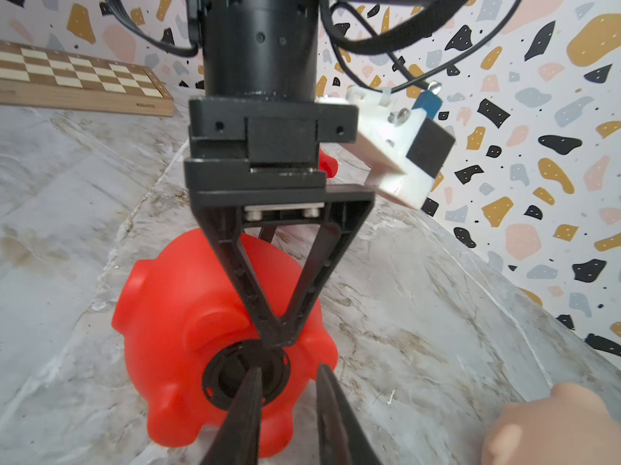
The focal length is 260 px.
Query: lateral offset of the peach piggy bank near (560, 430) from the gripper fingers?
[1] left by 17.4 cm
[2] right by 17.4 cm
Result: [2] right by 17.4 cm
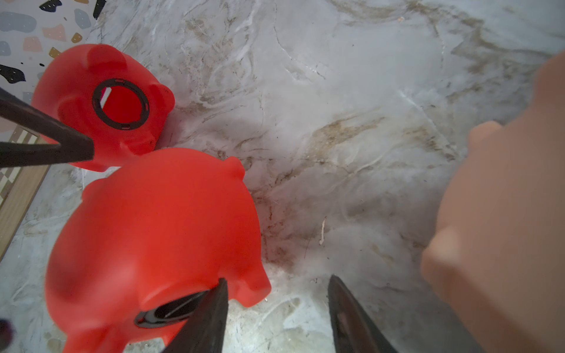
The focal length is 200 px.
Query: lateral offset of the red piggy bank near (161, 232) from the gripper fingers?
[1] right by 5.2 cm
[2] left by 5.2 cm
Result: [2] left by 5.2 cm
